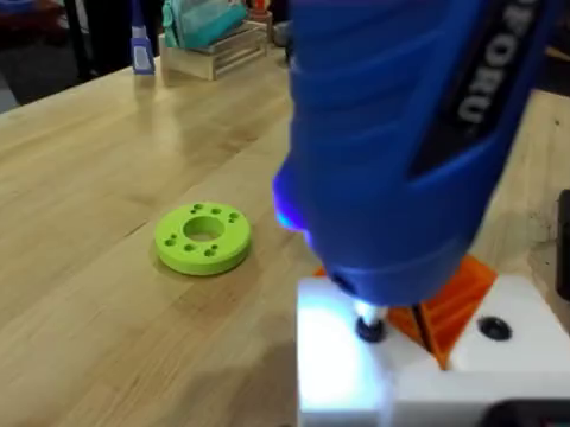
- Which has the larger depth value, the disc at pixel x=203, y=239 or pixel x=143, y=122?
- Pixel x=143, y=122.
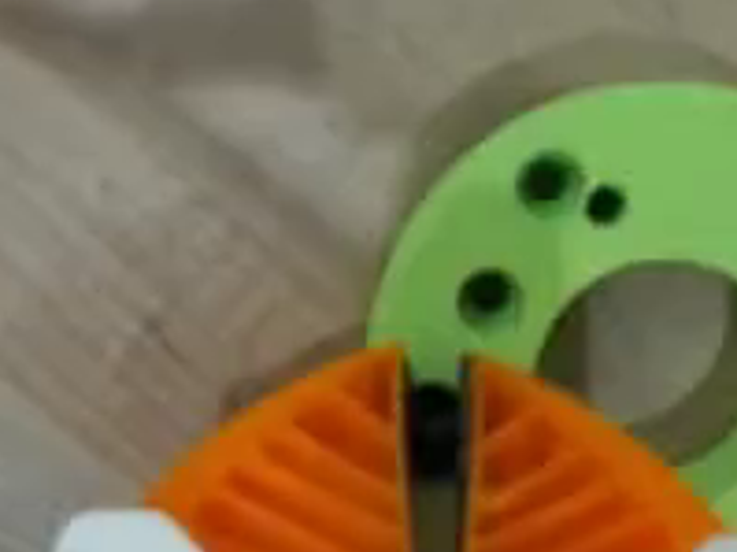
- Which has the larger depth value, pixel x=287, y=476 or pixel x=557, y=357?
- Pixel x=557, y=357.
